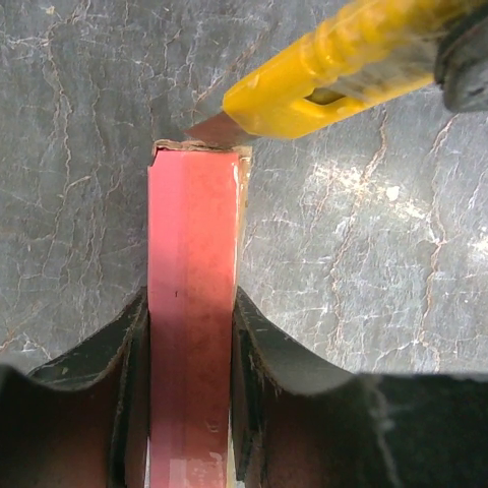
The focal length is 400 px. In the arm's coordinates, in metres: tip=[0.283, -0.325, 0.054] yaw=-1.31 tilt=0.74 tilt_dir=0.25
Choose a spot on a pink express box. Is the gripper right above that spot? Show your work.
Pink express box: pixel (191, 264)
Where the gripper would land: (191, 297)
Gap right in the image ≈ 0.001 m
Gap up in the image ≈ 0.018 m
Image right, in the arm's axes = (cos(yaw), sin(yaw)) = (cos(-1.31), sin(-1.31)) = (0.258, -0.966)
Image up, in the arm's axes = (-sin(yaw), cos(yaw)) = (0.966, 0.258)
Move = gap right × image right + gap up × image up = 0.001 × (0.258, -0.966) + 0.018 × (0.966, 0.258) = (0.018, 0.004) m
Target = tip + move = (0.283, -0.325) + (0.018, 0.004) = (0.301, -0.321) m
Distance to move = √(0.018² + 0.004²) = 0.018 m
Lined up (within 0.02 m)? 0.018 < 0.02, so yes
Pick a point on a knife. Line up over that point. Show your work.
Knife: pixel (344, 63)
Where the gripper would land: (191, 297)
Gap right in the image ≈ 0.024 m
Gap up in the image ≈ 0.059 m
Image right, in the arm's axes = (cos(yaw), sin(yaw)) = (cos(-1.31), sin(-1.31)) = (0.258, -0.966)
Image up, in the arm's axes = (-sin(yaw), cos(yaw)) = (0.966, 0.258)
Move = gap right × image right + gap up × image up = 0.024 × (0.258, -0.966) + 0.059 × (0.966, 0.258) = (0.063, -0.008) m
Target = tip + move = (0.283, -0.325) + (0.063, -0.008) = (0.346, -0.333) m
Distance to move = √(0.063² + (-0.008)²) = 0.064 m
Lined up to begin with (within 0.02 m)? 0.064 ≥ 0.02, so no
